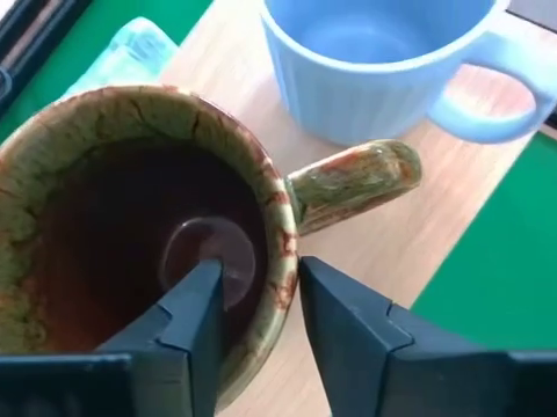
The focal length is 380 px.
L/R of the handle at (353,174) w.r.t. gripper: Right.
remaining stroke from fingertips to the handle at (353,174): 2.1 centimetres.
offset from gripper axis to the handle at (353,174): 2.7 centimetres to the right; 2.4 centimetres up.
